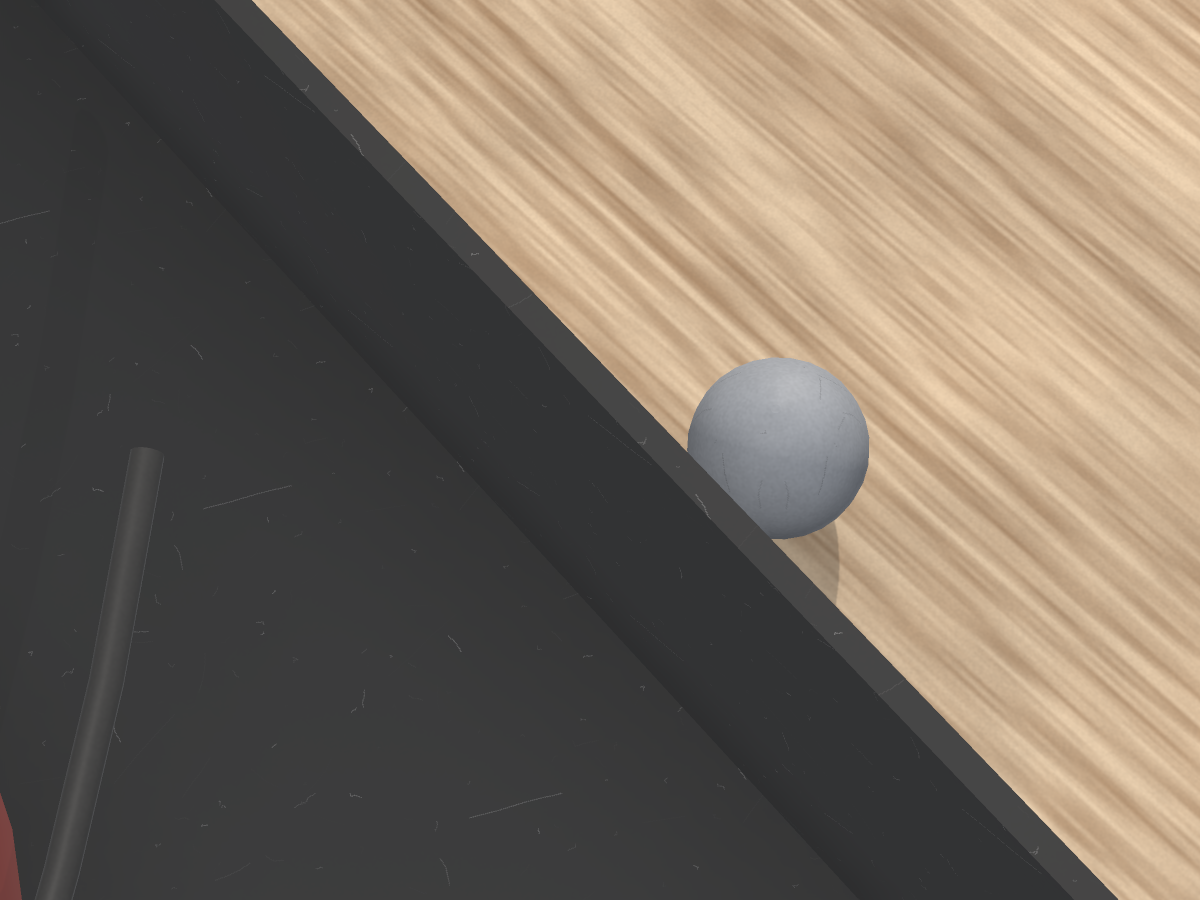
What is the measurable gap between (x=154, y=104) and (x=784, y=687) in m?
0.200

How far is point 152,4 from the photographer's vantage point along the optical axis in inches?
19.59

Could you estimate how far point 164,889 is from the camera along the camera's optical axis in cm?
51.4

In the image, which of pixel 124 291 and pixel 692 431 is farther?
pixel 124 291

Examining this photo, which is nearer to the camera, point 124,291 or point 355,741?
point 355,741

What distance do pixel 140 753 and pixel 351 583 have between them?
51 mm

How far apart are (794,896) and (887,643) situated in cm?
5.3

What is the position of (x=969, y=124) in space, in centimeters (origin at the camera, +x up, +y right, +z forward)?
(6.6, 7.5, 57.1)

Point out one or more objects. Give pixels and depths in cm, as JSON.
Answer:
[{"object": "ball", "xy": [782, 444], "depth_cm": 50.8}]

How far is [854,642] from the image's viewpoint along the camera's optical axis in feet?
1.307

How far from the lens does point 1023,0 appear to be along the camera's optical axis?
22.91 inches

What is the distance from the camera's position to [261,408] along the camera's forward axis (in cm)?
55.4

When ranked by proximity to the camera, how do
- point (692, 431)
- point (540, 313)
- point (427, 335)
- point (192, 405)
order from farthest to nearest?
1. point (192, 405)
2. point (692, 431)
3. point (427, 335)
4. point (540, 313)

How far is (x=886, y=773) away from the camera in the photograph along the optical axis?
42.2cm

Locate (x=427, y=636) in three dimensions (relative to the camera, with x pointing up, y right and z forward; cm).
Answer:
(-3.5, -3.3, 53.0)

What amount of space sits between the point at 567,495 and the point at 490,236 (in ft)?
0.340

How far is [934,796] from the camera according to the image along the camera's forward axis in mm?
407

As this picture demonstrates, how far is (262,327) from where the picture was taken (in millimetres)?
561
